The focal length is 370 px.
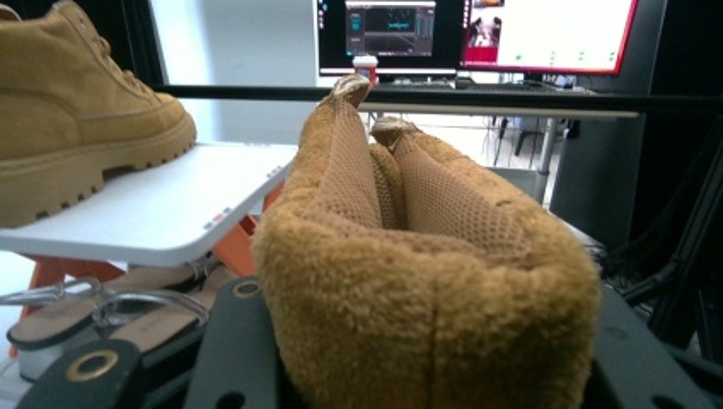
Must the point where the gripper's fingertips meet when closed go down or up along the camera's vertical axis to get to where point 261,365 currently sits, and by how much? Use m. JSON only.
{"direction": "down", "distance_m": 0.021}

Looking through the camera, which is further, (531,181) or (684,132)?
(531,181)

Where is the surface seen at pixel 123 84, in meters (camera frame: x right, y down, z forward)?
(-0.220, -0.111, 0.342)

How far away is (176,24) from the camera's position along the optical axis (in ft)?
5.257

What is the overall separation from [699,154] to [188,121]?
1302 millimetres

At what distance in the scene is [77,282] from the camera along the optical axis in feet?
1.108

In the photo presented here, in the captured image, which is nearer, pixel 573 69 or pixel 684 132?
pixel 684 132

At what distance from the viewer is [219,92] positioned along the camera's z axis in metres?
1.144

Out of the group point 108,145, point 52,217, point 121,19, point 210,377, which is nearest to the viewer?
point 210,377

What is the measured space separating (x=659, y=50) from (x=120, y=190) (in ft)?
4.547

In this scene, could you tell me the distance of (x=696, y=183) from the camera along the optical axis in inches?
42.36

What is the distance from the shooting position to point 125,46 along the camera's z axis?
1270 mm

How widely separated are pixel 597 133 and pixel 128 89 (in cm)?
169.4

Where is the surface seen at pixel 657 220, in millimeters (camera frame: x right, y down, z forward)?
(988, 56, 1225)

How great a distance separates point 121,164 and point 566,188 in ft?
6.162

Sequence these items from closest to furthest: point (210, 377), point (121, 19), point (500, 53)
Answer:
point (210, 377)
point (121, 19)
point (500, 53)

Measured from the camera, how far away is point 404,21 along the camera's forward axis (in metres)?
1.541

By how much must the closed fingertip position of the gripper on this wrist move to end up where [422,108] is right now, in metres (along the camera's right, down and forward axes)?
(0.163, -0.275, 0.928)

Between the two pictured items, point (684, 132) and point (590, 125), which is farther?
point (590, 125)

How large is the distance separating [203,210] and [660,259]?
1.468 metres

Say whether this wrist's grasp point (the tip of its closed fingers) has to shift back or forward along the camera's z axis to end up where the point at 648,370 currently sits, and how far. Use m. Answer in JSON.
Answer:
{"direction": "back", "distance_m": 0.053}

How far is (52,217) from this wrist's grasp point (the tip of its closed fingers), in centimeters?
29.6

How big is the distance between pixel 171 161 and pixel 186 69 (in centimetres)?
149.6

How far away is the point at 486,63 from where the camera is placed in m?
1.561

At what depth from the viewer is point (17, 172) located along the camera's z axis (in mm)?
258

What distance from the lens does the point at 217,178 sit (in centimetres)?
35.3

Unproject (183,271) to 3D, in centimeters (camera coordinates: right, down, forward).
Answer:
(-22.7, 8.7, 47.2)
